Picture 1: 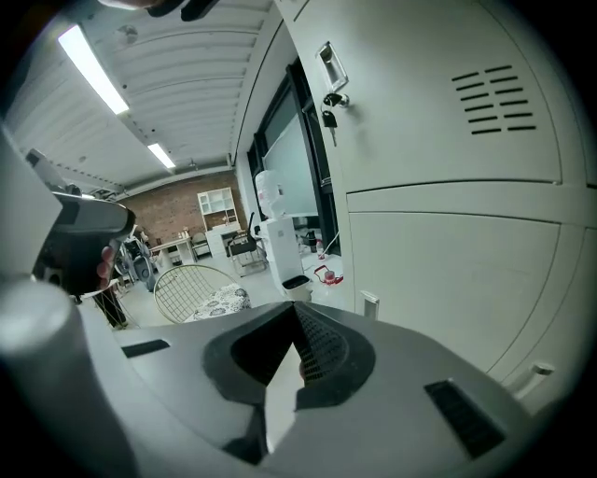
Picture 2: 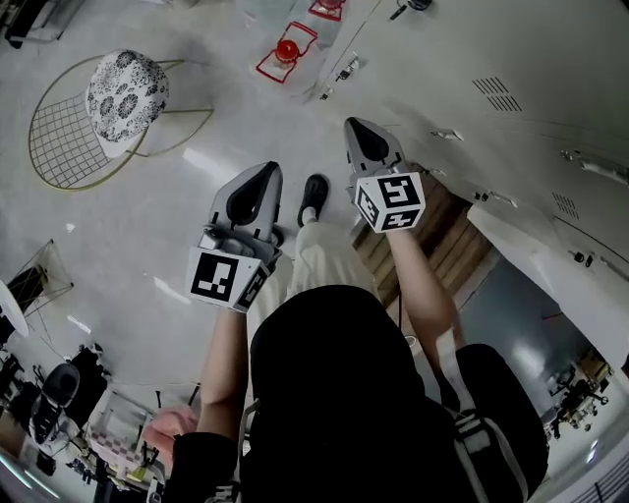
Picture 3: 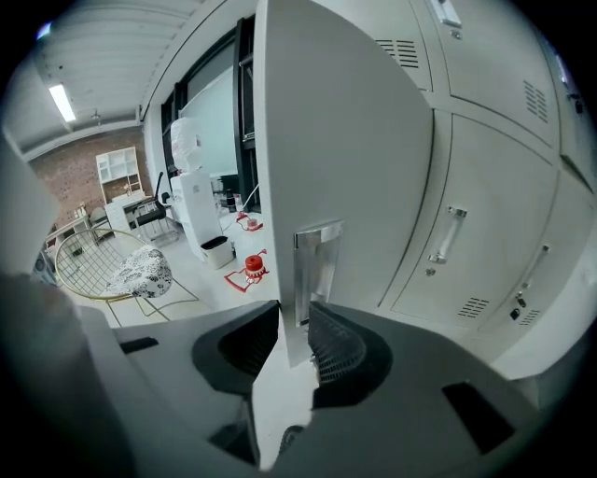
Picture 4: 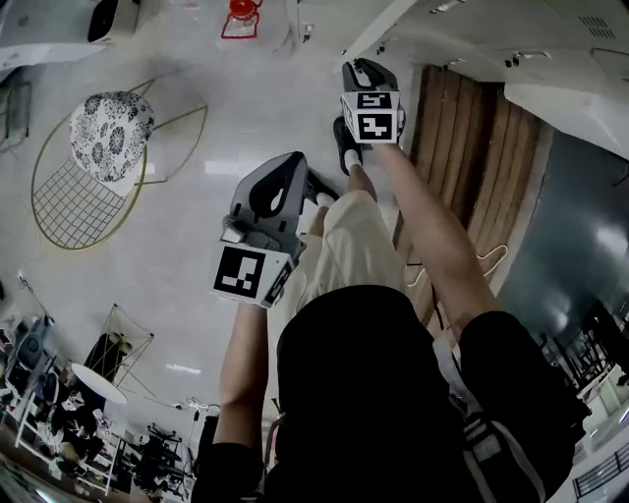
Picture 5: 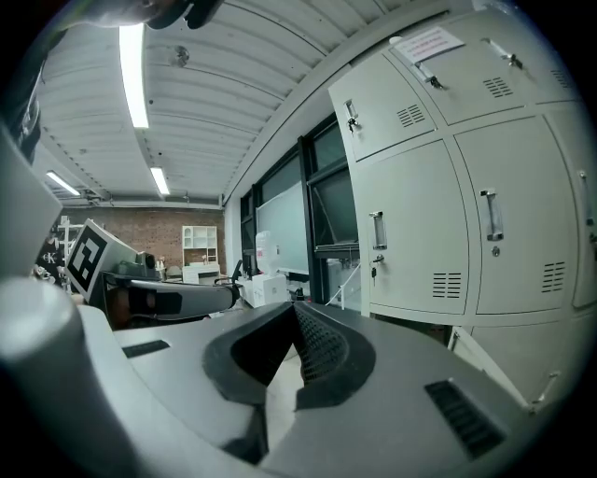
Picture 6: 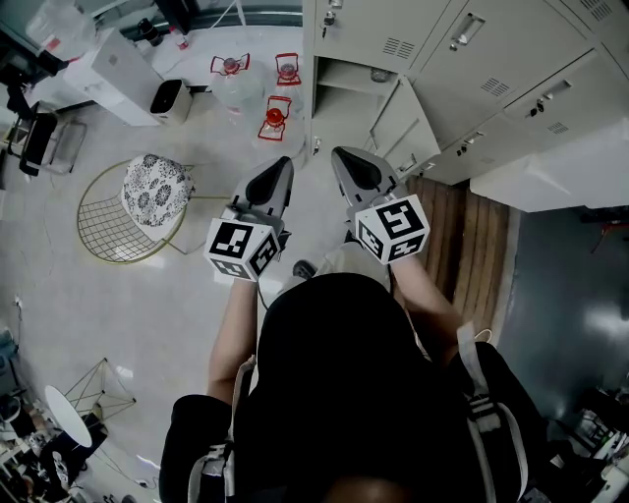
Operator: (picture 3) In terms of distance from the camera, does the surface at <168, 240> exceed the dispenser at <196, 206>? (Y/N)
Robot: Y
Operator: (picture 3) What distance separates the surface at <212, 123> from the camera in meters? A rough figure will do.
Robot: 1.3 m
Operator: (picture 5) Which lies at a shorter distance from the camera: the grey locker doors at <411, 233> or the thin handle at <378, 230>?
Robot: the grey locker doors
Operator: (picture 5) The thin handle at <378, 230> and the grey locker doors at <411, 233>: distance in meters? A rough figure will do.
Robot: 0.1 m
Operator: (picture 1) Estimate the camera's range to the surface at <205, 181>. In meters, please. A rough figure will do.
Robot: 3.7 m
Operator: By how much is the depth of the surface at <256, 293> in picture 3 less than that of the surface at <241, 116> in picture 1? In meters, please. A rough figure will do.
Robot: 1.5 m
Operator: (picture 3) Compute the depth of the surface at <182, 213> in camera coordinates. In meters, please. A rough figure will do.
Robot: 1.1 m
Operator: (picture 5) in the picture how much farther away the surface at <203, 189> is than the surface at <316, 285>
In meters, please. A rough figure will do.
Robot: 1.8 m
